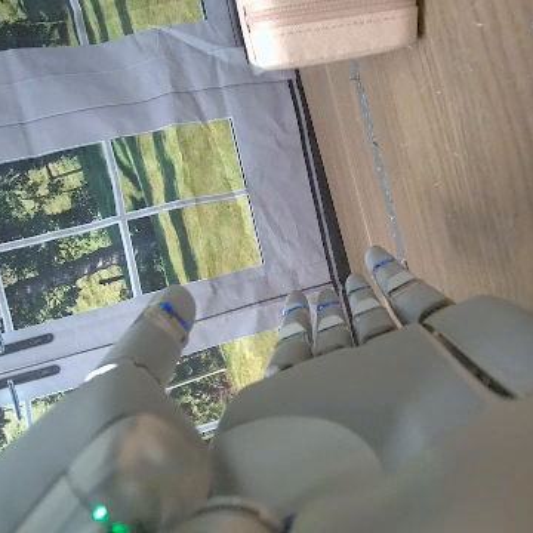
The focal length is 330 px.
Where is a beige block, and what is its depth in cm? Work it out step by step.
Pixel: (326, 31)
Edge pixels: (243, 34), (418, 34)
Size in the image = 418 - 243 = 175 px
True size ≈ 10.0 cm
Depth = focal length × true size / size in the image = 330 × 10.0 / 175 = 18.9 cm
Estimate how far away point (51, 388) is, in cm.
50.0
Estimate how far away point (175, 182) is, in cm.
52.2
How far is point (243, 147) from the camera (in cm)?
54.9
